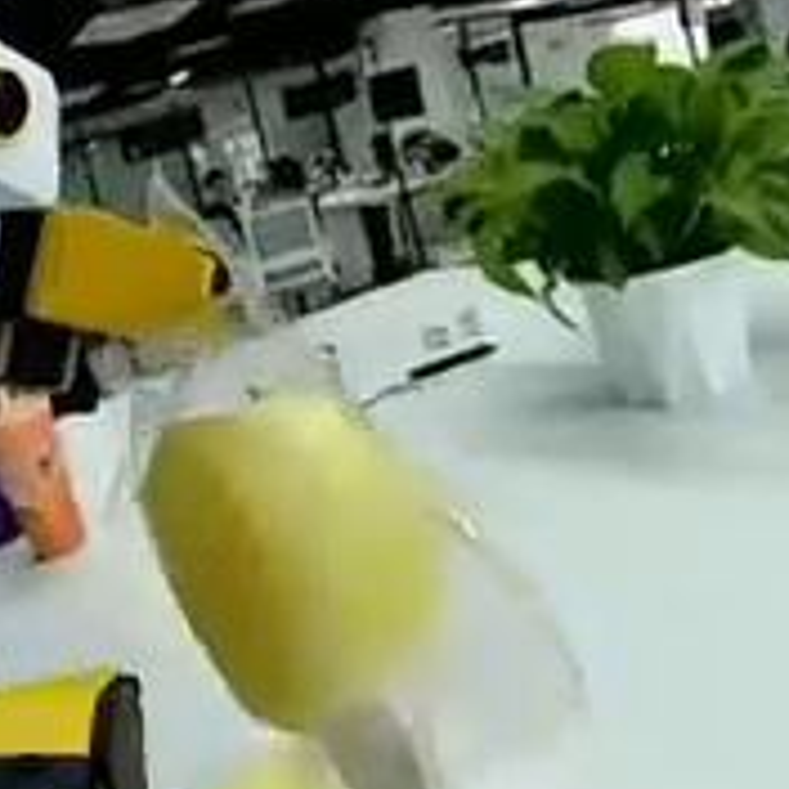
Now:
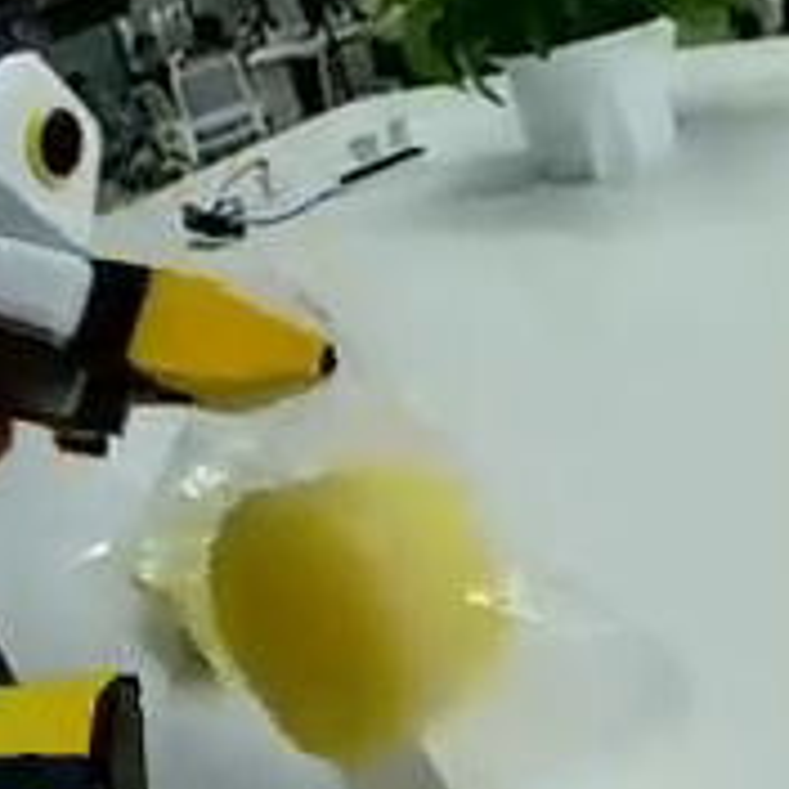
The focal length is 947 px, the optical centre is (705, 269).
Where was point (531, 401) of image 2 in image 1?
[605, 673]
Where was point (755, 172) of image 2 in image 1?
out of view
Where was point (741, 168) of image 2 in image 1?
out of view
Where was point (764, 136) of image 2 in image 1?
out of view
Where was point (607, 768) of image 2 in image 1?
out of view
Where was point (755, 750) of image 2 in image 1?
out of view
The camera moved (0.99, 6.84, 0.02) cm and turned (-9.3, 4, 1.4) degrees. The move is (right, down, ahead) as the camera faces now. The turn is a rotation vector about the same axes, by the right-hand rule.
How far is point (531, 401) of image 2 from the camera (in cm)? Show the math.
Same point in image 1: (605, 673)
Lens distortion: too large to triangulate
Depth by eye ≈ 48.9 cm
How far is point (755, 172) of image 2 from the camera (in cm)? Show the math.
Same point in image 1: out of view, so can't triangulate
Depth by eye ≈ 76.3 cm
